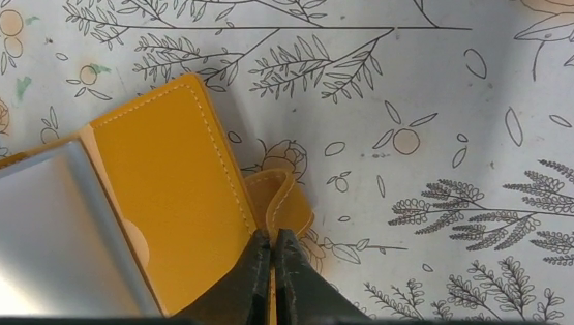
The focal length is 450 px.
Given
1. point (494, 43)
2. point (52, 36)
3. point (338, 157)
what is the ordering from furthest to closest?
point (52, 36), point (338, 157), point (494, 43)

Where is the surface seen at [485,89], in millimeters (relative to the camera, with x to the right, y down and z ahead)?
(65, -24, 150)

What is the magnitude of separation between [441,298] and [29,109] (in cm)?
19.2

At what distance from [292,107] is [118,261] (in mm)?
95

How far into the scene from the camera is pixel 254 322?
0.077 m

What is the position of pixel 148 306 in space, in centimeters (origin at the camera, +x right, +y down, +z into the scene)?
(-5.9, 6.1, 18.5)

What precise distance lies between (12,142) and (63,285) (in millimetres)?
77

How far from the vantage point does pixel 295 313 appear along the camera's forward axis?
80mm

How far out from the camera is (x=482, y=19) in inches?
5.75

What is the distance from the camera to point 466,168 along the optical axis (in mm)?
156

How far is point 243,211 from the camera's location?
0.163 meters

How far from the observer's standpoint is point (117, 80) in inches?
7.24

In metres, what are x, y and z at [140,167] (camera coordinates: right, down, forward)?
(-0.057, 0.002, 0.172)

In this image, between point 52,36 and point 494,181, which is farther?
point 52,36

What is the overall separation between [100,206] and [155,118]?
0.152ft

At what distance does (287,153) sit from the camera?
17.2 cm

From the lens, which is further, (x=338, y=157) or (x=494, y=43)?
(x=338, y=157)

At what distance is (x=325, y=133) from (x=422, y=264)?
61 mm

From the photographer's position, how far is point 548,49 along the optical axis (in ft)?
0.469

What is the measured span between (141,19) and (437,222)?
13.7 centimetres

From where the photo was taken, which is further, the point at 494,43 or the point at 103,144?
the point at 103,144

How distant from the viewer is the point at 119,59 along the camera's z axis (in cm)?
18.2

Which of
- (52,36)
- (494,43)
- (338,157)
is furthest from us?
(52,36)
